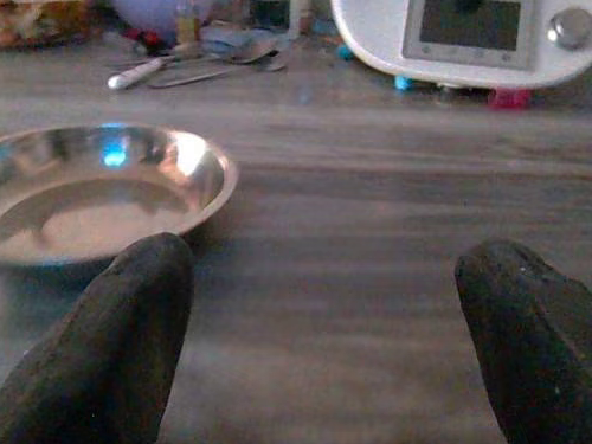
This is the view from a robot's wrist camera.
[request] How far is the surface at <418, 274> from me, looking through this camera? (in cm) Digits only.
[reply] 20.8
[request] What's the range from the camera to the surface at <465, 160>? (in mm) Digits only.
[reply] 324
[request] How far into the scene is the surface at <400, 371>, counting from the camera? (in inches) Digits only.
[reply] 6.3
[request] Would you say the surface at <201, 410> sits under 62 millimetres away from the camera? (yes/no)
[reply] no
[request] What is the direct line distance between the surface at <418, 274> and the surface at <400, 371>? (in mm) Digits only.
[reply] 58
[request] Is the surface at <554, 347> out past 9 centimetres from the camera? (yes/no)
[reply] no
